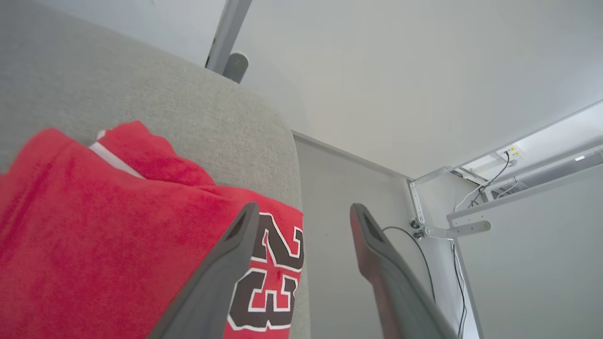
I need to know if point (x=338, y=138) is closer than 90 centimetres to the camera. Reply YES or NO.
YES

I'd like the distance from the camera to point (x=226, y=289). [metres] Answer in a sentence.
The camera is separated from point (x=226, y=289) by 0.073 metres.

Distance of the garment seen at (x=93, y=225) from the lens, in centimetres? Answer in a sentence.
From where the picture was taken, the garment seen at (x=93, y=225) is about 13.2 centimetres away.

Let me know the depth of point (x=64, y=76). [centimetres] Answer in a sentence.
Along the camera's viewing axis, point (x=64, y=76) is 20.0 centimetres out.

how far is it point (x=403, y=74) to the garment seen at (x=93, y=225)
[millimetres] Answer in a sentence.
Measured point to point, point (x=403, y=74) and the garment seen at (x=93, y=225) are 626 millimetres apart.

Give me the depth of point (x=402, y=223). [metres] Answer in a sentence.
Looking through the camera, point (x=402, y=223) is about 0.967 metres away.

